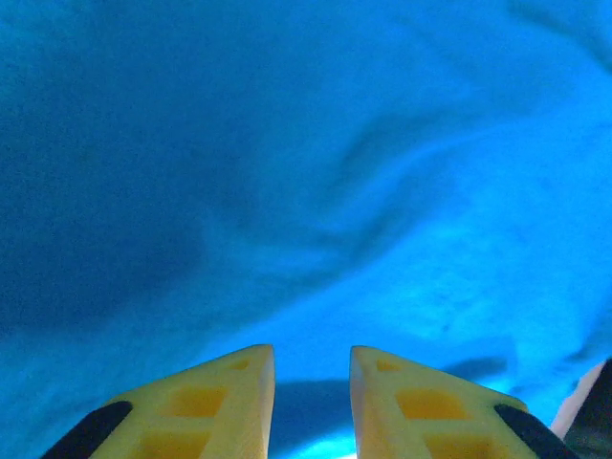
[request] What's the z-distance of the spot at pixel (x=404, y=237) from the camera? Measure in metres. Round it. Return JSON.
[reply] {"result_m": 0.16}
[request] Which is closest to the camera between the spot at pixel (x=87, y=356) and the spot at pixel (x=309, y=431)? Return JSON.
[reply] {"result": "spot at pixel (x=87, y=356)"}
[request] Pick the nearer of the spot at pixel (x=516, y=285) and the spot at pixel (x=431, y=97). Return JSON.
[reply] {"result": "spot at pixel (x=431, y=97)"}
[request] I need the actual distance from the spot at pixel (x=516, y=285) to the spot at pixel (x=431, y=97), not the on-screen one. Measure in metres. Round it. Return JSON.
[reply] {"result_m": 0.17}
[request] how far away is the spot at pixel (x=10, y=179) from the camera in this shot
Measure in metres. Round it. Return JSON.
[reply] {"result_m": 0.08}
